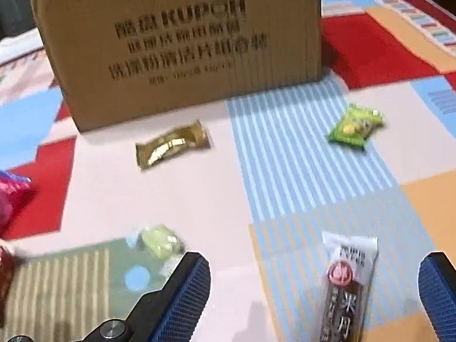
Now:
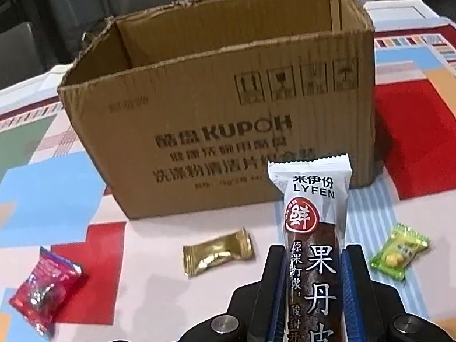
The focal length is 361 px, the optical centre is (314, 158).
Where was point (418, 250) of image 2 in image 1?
[374, 124]
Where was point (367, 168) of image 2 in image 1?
[315, 60]
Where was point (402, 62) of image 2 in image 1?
[341, 2]
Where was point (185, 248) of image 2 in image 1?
[138, 146]
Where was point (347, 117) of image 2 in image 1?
[296, 1]
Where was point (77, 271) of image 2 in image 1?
[26, 184]
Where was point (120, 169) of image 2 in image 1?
[78, 70]
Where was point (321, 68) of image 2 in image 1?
out of view
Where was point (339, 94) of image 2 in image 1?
out of view
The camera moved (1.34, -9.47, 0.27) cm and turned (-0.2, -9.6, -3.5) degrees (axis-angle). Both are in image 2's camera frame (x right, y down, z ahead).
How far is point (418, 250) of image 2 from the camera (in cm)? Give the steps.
Same point in image 1: (374, 124)
Lens distortion: too large to triangulate
Depth by eye ≈ 26.5 cm
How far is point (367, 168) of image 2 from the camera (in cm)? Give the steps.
Same point in image 1: (315, 60)
Lens distortion: small
With the camera's turn undone = (315, 60) rotated by (0.2, 9.6, 3.5) degrees = (382, 59)
Disparity in y = 59 − 168 = -109 px
Pixels from centre = 59 − 158 = -99 px
Depth = (focal length × move down − pixels from centre × move ahead) ÷ disparity = (361 × (-9.47) − (-99) × 0.27) ÷ (-109) = (-3418.67 − (-26.73)) ÷ (-109) = -3391.94 ÷ (-109) = 31.1 cm
